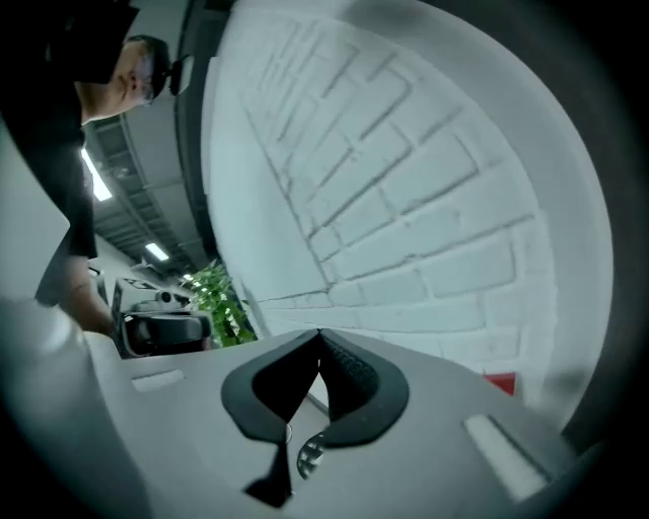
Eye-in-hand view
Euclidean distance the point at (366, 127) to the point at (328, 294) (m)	0.358
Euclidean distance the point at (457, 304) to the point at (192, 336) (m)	0.321
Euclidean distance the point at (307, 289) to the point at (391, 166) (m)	0.378
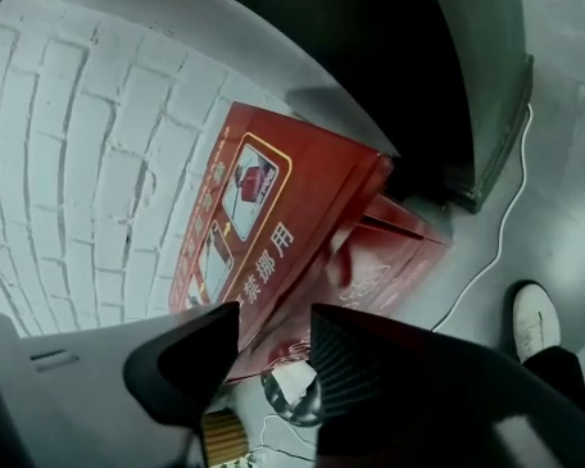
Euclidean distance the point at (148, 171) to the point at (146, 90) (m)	0.111
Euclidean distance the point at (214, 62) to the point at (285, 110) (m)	0.121
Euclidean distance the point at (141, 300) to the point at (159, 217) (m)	0.253
